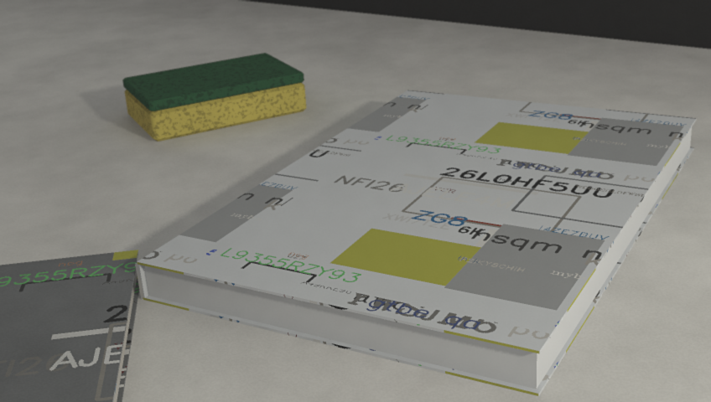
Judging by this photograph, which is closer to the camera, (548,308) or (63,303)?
(548,308)

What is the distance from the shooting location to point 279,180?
1.421 ft

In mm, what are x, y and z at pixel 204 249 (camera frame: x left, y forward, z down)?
(58, 372, 19)

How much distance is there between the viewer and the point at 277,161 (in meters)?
0.50

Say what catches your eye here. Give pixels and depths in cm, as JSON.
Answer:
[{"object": "sponge", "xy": [214, 95], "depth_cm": 54.7}]

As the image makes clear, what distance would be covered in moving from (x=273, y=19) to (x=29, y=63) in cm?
20.4

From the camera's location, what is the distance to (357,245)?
0.37m

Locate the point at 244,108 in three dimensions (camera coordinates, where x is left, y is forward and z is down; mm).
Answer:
(64, 558, -53)

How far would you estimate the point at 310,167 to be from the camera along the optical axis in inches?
17.57

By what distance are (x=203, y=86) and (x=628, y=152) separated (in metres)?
0.24

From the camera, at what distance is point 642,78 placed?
59.9 cm

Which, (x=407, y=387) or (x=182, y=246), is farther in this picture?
(x=182, y=246)

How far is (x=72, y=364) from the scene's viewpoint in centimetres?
31.2

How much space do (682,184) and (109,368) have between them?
271 mm

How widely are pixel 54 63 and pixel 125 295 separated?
1.378 ft

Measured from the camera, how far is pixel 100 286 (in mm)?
362

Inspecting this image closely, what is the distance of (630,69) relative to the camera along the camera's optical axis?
619mm
